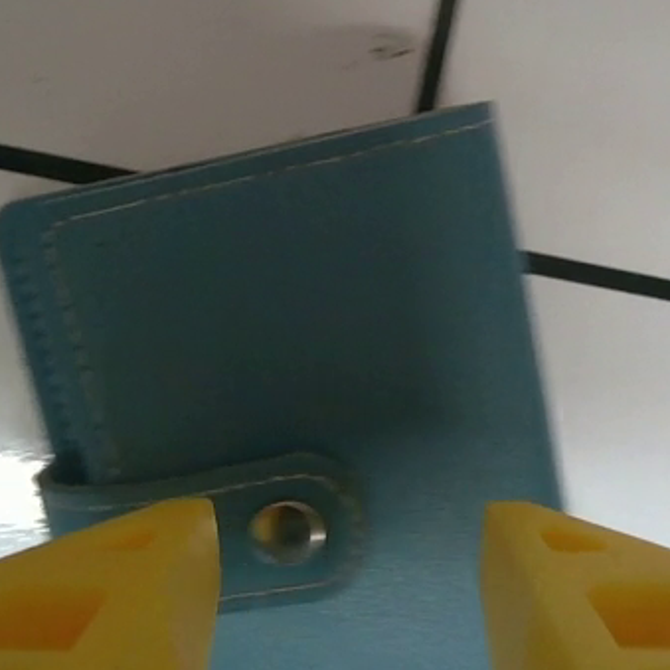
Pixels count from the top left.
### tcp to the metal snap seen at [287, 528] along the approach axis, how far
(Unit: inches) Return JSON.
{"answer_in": 0.7}

